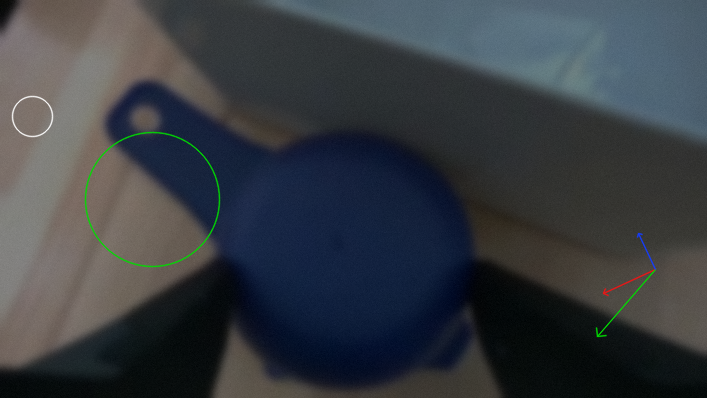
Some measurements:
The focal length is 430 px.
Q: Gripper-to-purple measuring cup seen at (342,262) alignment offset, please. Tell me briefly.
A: That's 0.2 inches left and 0.4 inches up.
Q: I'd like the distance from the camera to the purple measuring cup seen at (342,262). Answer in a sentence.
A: The camera is 3.9 inches from the purple measuring cup seen at (342,262).
